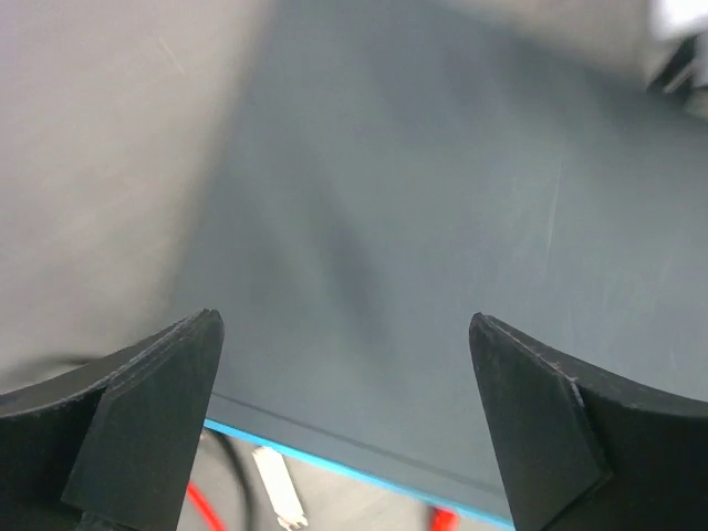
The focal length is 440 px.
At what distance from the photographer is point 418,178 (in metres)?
0.278

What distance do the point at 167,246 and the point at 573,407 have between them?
26.8 cm

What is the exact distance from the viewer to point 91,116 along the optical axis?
28.0cm

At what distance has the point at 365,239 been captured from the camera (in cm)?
27.6

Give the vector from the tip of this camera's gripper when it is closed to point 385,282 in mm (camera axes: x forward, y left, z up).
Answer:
(130, -23, 9)

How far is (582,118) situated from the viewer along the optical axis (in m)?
0.266

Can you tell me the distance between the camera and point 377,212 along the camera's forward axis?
0.276m

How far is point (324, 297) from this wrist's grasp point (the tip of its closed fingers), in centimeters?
14.4

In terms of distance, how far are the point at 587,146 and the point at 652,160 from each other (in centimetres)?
4.5

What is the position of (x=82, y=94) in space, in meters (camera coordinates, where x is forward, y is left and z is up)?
(0.279, 0.177, 0.113)

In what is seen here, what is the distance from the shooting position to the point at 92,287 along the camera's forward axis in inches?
11.21

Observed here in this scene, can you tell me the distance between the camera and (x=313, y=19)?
269mm

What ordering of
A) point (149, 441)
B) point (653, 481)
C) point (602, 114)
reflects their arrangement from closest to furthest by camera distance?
point (653, 481) < point (149, 441) < point (602, 114)

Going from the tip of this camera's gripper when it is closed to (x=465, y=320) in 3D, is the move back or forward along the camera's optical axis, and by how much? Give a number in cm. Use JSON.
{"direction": "forward", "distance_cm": 12.8}

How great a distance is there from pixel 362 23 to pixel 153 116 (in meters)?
0.148

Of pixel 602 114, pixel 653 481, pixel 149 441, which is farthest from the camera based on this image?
pixel 602 114

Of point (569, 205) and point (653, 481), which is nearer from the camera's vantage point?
point (653, 481)

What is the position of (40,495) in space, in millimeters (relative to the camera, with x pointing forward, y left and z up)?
(63, 46, -34)

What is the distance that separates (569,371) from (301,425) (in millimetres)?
215

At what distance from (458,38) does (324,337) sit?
0.205 meters

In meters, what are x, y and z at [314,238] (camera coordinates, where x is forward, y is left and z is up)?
(0.289, 0.027, 0.020)

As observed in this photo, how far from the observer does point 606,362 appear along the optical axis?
280 mm

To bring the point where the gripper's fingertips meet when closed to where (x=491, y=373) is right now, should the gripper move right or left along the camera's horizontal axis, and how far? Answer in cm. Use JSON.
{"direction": "right", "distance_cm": 4.4}

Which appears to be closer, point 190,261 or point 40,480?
point 40,480

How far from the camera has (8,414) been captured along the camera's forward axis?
0.203ft

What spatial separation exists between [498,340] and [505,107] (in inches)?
7.41

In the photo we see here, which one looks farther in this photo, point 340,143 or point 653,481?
point 340,143
